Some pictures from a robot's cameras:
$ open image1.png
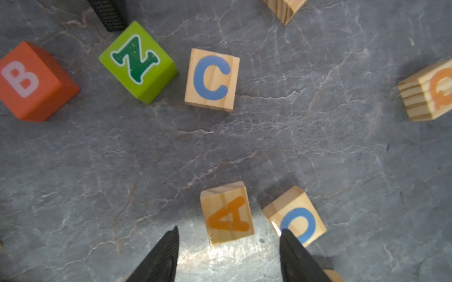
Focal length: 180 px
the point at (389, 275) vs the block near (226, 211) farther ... point at (389, 275)
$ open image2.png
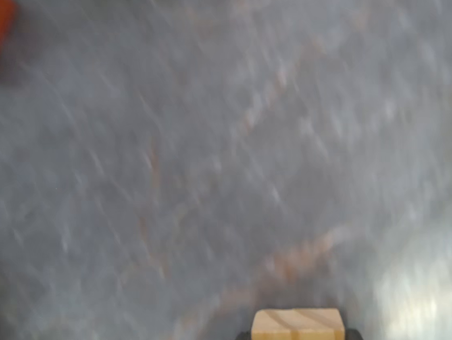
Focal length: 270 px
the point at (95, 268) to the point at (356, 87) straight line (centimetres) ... 11.4
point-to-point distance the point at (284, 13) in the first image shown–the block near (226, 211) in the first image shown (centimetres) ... 12.5
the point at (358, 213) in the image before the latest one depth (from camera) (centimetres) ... 13.4
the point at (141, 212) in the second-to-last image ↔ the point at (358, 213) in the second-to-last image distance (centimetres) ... 15.8
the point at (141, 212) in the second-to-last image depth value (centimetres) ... 11.8
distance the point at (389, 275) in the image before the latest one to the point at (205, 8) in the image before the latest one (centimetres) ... 23.2
